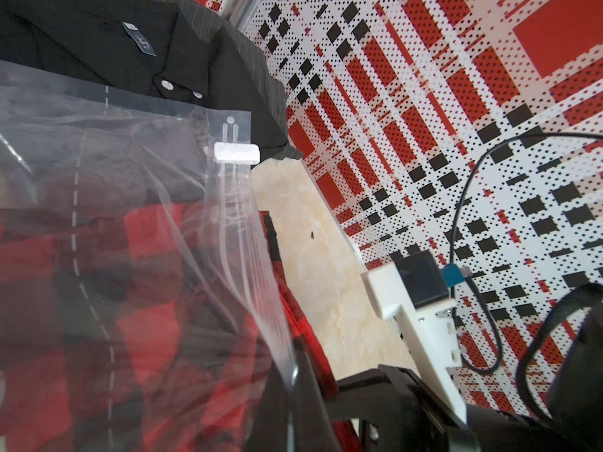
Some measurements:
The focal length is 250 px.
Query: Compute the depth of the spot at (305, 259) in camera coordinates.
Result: around 13.9 inches
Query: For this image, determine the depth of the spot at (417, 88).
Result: around 15.3 inches
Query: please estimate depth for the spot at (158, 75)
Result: around 10.2 inches
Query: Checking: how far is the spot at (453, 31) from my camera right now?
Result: around 13.7 inches
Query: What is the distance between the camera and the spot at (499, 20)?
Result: around 12.7 inches
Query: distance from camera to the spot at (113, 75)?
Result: around 8.7 inches
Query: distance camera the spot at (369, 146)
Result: around 17.8 inches
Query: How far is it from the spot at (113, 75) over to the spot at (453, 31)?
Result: around 16.2 inches
